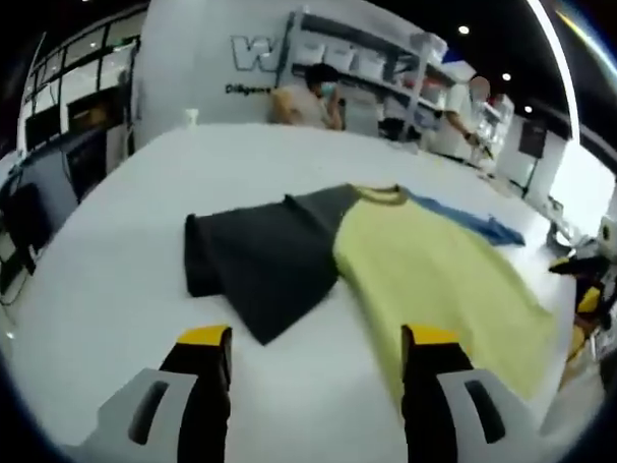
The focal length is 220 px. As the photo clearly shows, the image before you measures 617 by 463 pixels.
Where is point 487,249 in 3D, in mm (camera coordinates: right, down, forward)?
(323, 33, 292)

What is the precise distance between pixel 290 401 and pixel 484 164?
454.7 cm

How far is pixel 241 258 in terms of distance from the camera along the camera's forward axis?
194mm

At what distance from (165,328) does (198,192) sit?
0.226 metres

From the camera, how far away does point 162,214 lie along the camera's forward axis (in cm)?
24.5

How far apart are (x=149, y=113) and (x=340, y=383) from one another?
258.0cm

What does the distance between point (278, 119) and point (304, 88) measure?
0.320 m

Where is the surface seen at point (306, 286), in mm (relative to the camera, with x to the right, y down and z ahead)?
(-2, 48, 187)

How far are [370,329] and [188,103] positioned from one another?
2.563 m

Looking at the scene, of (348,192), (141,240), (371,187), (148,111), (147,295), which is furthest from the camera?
(148,111)

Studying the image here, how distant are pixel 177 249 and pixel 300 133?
0.712m

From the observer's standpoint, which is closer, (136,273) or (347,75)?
(136,273)

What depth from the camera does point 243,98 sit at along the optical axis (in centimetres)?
206.6

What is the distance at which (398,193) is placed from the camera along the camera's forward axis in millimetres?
407

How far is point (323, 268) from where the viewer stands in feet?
0.681

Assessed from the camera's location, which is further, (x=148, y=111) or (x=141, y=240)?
(x=148, y=111)

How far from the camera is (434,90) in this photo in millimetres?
2099

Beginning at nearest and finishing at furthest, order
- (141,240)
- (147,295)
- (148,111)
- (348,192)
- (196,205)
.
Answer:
1. (147,295)
2. (141,240)
3. (196,205)
4. (348,192)
5. (148,111)

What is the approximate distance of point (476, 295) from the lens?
20.6cm

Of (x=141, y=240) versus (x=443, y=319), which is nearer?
(x=443, y=319)

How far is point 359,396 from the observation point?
11.6 centimetres

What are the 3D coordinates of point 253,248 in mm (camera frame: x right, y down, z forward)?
(-55, 17, 211)

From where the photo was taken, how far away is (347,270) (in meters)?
0.209
